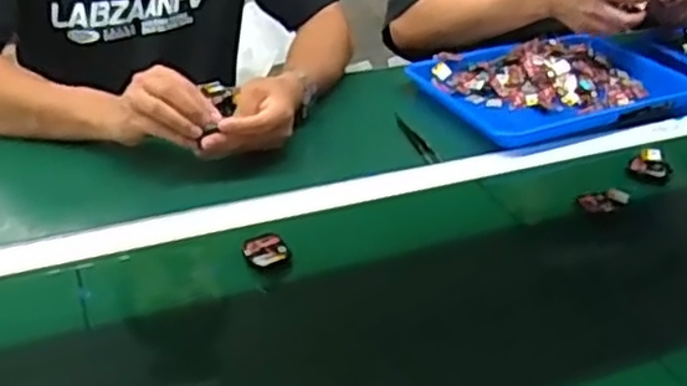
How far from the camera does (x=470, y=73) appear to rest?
105.1cm

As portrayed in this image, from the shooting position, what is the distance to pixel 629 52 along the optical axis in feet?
3.657

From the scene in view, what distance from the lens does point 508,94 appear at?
3.291 feet

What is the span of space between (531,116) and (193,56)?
0.477 metres

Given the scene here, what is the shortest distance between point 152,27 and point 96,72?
95 millimetres

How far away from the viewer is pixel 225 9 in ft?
3.691

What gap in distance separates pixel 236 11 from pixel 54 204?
1.299 ft

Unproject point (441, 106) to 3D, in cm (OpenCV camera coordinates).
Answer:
(12.4, -10.8, 97.9)

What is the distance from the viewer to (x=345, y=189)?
2.749 ft

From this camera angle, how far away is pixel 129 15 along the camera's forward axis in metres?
1.077

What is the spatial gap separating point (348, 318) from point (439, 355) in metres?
0.182

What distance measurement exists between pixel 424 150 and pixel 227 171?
22.1 centimetres

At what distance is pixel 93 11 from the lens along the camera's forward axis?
1.058 m

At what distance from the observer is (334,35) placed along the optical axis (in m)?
1.061

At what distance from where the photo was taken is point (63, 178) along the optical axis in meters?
0.912

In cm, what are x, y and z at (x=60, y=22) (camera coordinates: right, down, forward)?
(-35.6, -21.6, 105.8)

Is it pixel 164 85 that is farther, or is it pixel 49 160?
pixel 49 160

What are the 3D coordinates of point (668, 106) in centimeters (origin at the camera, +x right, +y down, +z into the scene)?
(41.2, -11.0, 96.8)

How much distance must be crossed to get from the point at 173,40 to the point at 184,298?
1.333 ft
